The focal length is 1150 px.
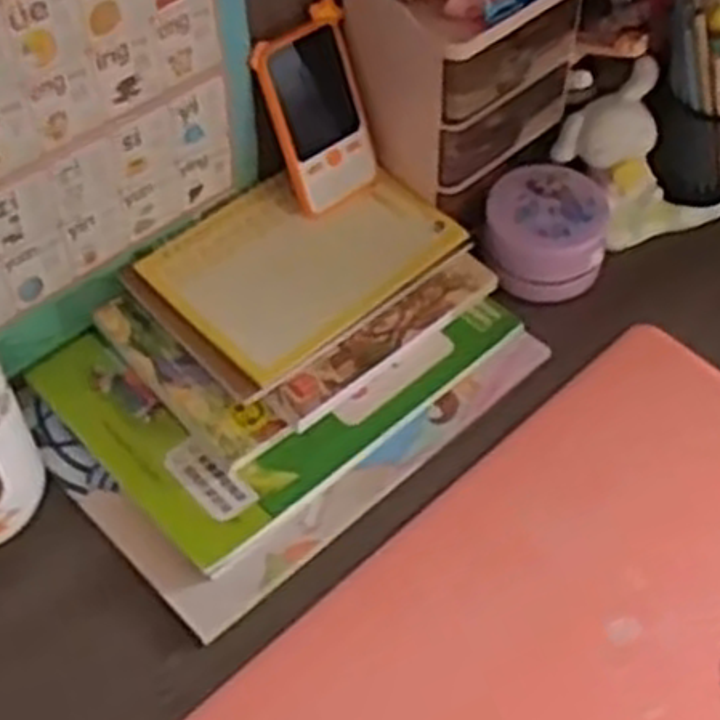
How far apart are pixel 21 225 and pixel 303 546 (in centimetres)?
23.7

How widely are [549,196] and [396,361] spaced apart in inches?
5.99

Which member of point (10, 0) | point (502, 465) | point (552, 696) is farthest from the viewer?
point (502, 465)

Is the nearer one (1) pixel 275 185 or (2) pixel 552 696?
(2) pixel 552 696

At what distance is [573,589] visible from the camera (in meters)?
0.648

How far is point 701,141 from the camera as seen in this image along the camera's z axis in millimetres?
756

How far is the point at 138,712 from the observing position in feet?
1.990

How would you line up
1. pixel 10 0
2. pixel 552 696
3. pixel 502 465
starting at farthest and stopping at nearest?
pixel 502 465, pixel 552 696, pixel 10 0

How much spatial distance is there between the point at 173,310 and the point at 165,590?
0.549ft

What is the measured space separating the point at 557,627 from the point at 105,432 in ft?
0.938

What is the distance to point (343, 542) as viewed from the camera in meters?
0.664

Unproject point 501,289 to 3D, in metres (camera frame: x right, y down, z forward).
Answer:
(0.094, -0.047, 0.761)

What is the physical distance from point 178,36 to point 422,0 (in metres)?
0.145

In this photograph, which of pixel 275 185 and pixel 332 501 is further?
pixel 275 185

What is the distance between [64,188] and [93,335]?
11.8 cm

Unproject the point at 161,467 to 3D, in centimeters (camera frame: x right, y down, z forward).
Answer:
(-11.5, 6.2, 67.9)

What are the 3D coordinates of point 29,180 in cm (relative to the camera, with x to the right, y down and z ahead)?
(-17.7, -9.7, 62.2)

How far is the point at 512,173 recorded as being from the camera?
755mm

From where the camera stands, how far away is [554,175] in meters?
0.762

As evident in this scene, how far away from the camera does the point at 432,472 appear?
2.266 feet

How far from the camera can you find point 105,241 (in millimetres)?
696

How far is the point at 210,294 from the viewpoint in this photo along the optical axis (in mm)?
724
